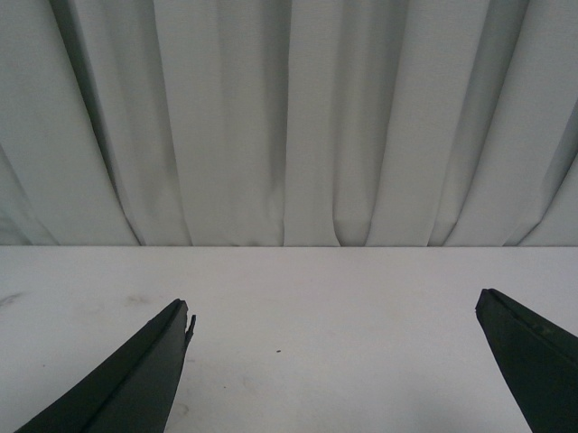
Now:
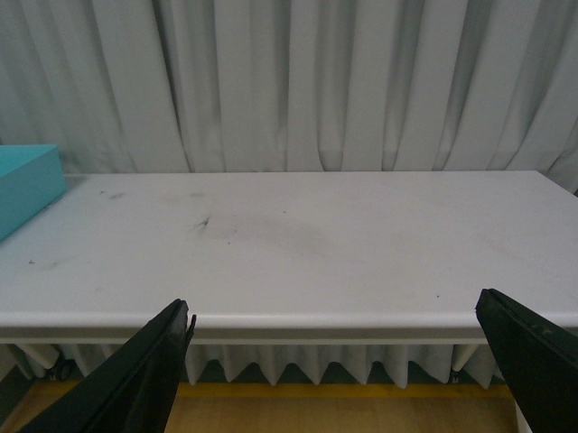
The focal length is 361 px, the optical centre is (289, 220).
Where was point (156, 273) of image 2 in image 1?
[155, 274]
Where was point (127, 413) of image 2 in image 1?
on the gripper
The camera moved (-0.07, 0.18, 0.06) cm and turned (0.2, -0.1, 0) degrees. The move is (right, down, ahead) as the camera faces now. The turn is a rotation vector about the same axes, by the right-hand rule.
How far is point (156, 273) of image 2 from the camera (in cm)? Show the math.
In image 1: (155, 274)
Lens distortion: small
Without the rotation = (155, 274) rotated by (-0.2, 0.1, 0) degrees = (156, 275)
Shift in y = 275 - 273 = 2 px, too small to triangulate
Depth by eye ~ 51.1 cm
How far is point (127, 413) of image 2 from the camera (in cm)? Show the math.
In image 1: it moves with the camera, so can't triangulate
Depth by eye ~ 7.0 cm
